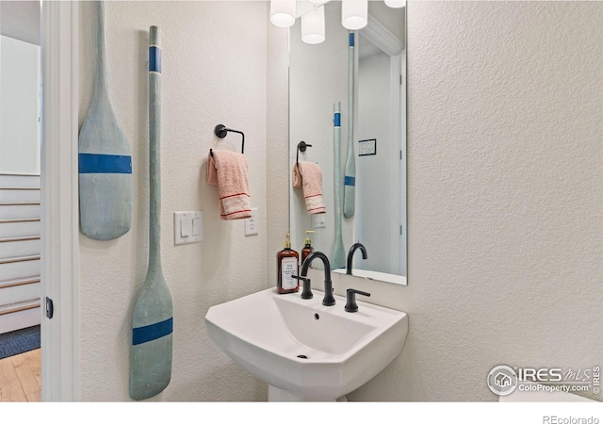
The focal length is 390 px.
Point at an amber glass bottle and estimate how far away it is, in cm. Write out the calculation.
Pixel: (287, 269)
Edges: (286, 292), (287, 233)
Size in pixels = sqrt((287 - 286)^2 + (292 - 233)^2) = 59 px
Physical size: about 23.3 cm
Distance = focal length * physical size / size in pixels = 390 * 23.3 / 59 = 154.0 cm
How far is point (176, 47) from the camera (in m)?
1.400
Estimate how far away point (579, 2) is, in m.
1.036
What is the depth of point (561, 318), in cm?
106.1
